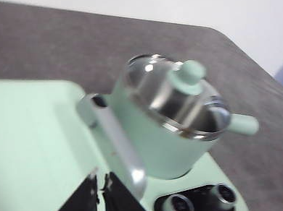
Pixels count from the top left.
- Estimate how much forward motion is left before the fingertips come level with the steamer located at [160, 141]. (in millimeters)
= 244
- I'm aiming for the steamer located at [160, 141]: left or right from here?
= right
